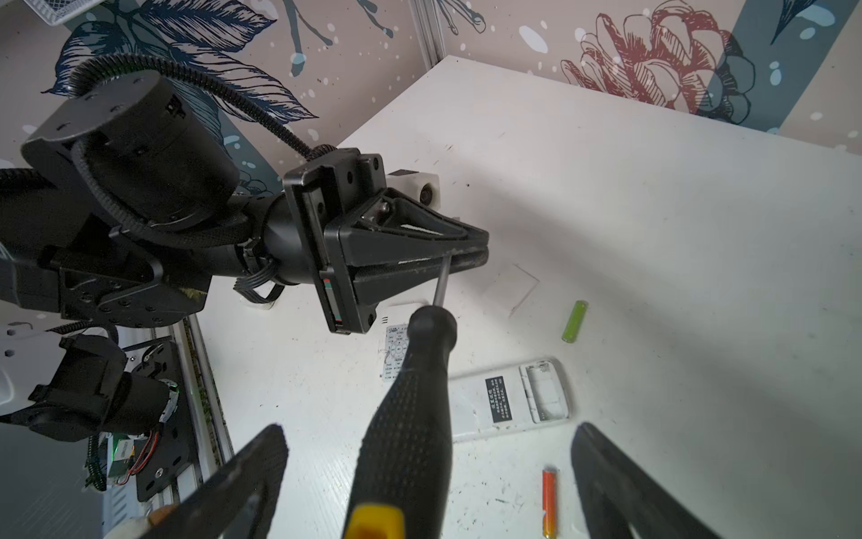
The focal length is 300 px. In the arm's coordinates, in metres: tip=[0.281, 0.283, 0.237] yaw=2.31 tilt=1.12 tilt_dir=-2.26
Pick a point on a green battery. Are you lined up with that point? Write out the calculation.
Green battery: pixel (576, 319)
Going straight down, the gripper lands at: (426, 437)
Error right in the image: about 0.098 m
Error up in the image: about 0.126 m
Image right, in the arm's axes = (cos(yaw), sin(yaw)) = (cos(2.31), sin(2.31)) = (-0.674, 0.739)
Image up, in the arm's axes = (-sin(yaw), cos(yaw)) = (-0.739, -0.674)
Move = error right * image right + error up * image up = 0.098 * (-0.674, 0.739) + 0.126 * (-0.739, -0.674) = (-0.159, -0.013) m
Target = tip + move = (0.281, 0.283) + (-0.159, -0.013) = (0.122, 0.270) m
Distance to move = sqrt((-0.159)^2 + (-0.013)^2) = 0.160 m
Lined up (within 0.02 m)? 0.160 >= 0.02, so no
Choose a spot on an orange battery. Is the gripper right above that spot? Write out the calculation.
Orange battery: pixel (549, 474)
Going straight down, the gripper lands at: (426, 437)
Error right in the image: about 0.042 m
Error up in the image: about 0.001 m
Image right, in the arm's axes = (cos(yaw), sin(yaw)) = (cos(2.31), sin(2.31)) = (-0.674, 0.739)
Image up, in the arm's axes = (-sin(yaw), cos(yaw)) = (-0.739, -0.674)
Move = error right * image right + error up * image up = 0.042 * (-0.674, 0.739) + 0.001 * (-0.739, -0.674) = (-0.029, 0.030) m
Target = tip + move = (0.281, 0.283) + (-0.029, 0.030) = (0.252, 0.313) m
Distance to move = sqrt((-0.029)^2 + 0.030^2) = 0.042 m
Lined up (within 0.02 m)? 0.042 >= 0.02, so no
